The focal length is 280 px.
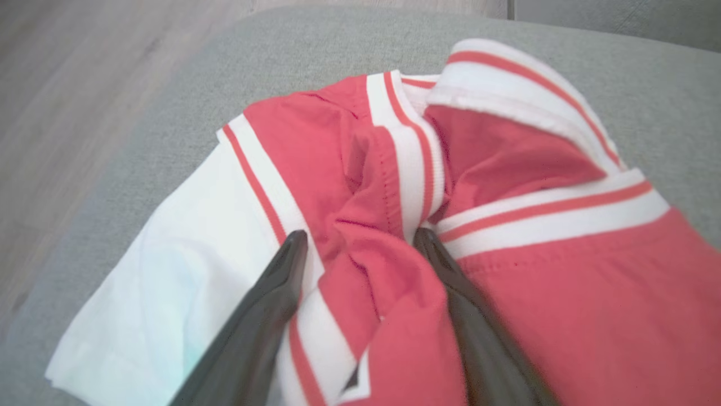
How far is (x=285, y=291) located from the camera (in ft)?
0.246

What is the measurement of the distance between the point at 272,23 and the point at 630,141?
21.8 centimetres

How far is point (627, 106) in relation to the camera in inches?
5.16

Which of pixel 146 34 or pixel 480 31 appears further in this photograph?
pixel 146 34

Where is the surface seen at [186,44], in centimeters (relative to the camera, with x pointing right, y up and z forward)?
(-47.9, 47.0, 73.5)

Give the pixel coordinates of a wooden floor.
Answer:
(68, 84)

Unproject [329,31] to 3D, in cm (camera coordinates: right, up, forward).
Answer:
(-2.0, 12.0, 17.6)

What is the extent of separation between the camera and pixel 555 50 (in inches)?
5.93

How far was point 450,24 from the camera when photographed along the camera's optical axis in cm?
17.2

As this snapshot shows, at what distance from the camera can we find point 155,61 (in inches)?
28.11

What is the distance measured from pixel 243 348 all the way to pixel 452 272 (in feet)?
0.188

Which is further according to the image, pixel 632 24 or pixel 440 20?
pixel 632 24

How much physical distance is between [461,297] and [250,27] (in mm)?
216

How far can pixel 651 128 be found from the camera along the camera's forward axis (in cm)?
12.4

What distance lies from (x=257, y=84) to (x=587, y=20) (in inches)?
14.86

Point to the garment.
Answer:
(507, 163)

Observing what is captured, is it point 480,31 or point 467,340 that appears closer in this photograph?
point 467,340

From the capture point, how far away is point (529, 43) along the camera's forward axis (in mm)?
155

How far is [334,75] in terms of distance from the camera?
0.529 feet
